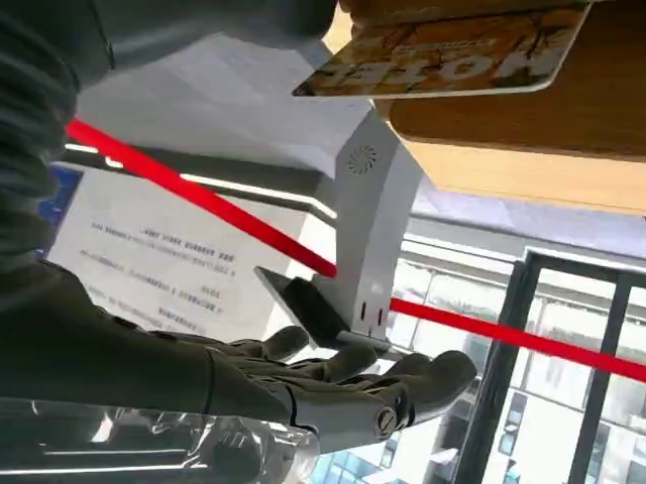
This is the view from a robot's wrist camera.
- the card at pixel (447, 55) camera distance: 0.090 m
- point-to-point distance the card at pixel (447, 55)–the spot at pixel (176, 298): 3.625 m
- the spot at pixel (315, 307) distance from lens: 1.137 m
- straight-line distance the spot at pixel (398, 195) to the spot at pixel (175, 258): 2.763 m
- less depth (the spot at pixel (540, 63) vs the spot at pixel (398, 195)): the spot at pixel (540, 63)
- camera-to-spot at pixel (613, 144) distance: 0.097 m
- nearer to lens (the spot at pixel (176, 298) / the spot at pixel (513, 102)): the spot at pixel (513, 102)
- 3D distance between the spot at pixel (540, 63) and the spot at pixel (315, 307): 1.083 m
